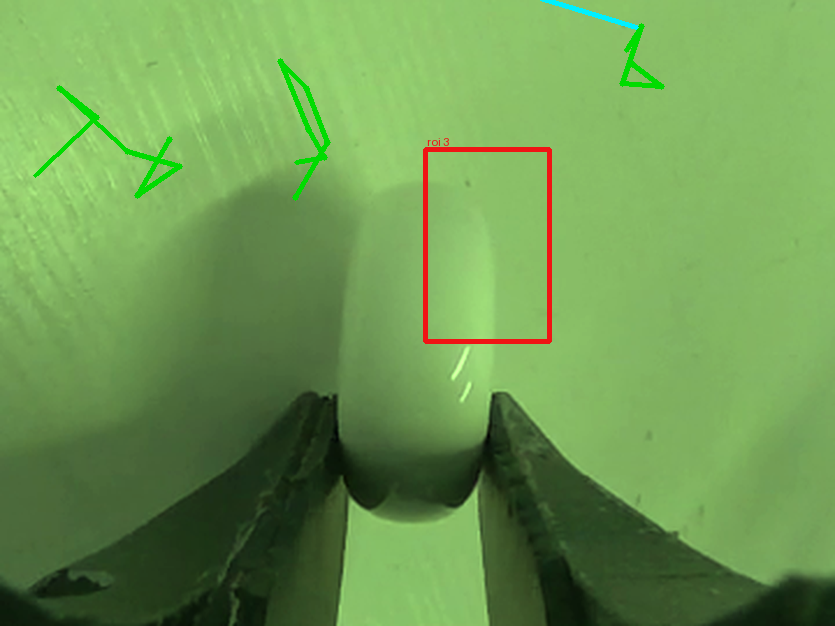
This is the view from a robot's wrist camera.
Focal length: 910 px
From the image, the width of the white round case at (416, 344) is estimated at 0.02 m.
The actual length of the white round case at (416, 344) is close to 0.05 m.
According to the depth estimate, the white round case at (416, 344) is 0.11 m from the camera.
